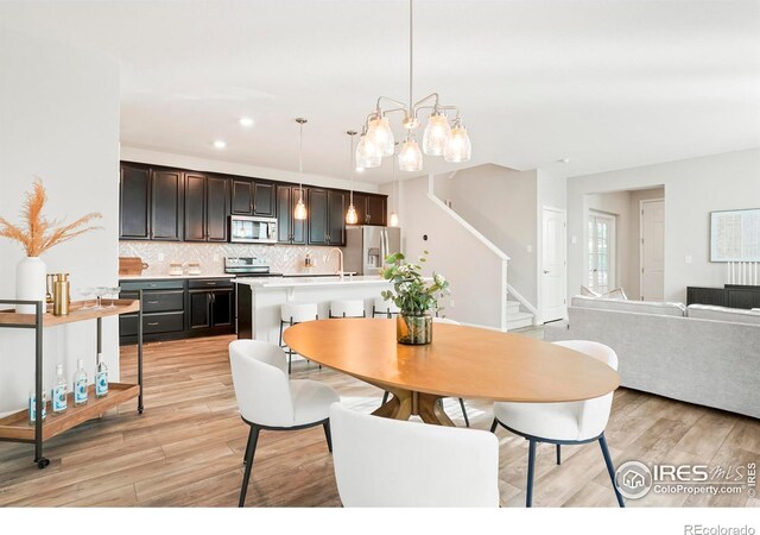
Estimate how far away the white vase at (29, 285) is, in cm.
235.0
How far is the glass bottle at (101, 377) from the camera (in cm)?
273.5
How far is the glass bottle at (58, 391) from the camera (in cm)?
243.9
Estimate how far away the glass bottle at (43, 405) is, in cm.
234.4
